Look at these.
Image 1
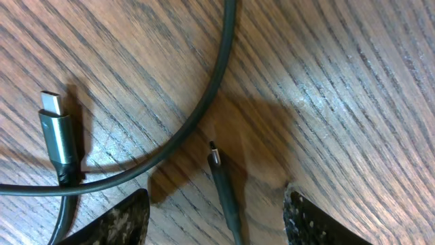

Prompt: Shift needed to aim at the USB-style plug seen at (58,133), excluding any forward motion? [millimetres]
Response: 58 millimetres to the left, 33 millimetres up

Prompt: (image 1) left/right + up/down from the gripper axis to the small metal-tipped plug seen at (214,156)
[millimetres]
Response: 1 millimetre to the left, 21 millimetres up

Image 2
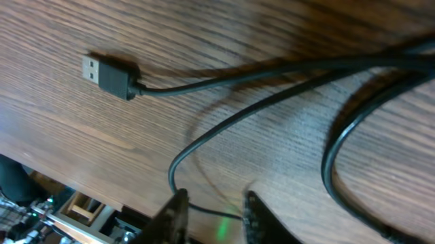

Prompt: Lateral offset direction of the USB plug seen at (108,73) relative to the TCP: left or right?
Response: Left

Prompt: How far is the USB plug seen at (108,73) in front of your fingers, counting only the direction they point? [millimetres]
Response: 36 millimetres

